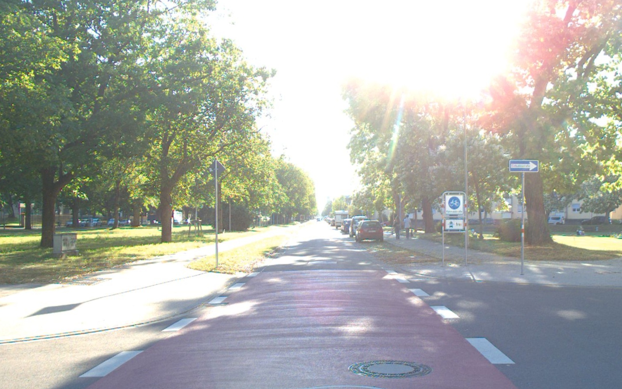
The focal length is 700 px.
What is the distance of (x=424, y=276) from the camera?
59.6 feet

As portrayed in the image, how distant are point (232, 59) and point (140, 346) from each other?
19.9 meters

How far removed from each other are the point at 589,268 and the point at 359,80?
10246 mm

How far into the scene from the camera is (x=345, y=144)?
7792 cm

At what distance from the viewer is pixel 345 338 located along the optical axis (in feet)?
28.7

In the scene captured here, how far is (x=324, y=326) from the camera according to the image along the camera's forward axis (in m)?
9.76

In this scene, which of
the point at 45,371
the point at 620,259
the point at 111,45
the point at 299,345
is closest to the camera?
the point at 45,371

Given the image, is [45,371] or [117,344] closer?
[45,371]

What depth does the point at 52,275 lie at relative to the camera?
17.5 metres

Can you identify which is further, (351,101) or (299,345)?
(351,101)

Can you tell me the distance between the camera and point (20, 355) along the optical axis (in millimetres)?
8386

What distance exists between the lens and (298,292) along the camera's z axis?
14694 mm

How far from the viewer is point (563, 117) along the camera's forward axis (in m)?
25.3

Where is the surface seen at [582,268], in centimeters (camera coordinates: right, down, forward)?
(768, 198, 1928)

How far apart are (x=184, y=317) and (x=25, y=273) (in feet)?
25.0

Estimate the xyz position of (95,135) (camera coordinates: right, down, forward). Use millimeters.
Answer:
(-8475, -2205, 28226)

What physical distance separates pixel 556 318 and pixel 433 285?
18.3ft

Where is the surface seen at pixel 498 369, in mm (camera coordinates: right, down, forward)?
(1873, 1665, 6840)

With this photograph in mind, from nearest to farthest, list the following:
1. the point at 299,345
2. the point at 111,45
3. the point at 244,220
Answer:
the point at 299,345 → the point at 111,45 → the point at 244,220

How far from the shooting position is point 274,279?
60.1 ft

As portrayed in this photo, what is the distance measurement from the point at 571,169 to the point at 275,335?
70.9 feet

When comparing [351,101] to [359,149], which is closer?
[351,101]

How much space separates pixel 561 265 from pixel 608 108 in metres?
7.73
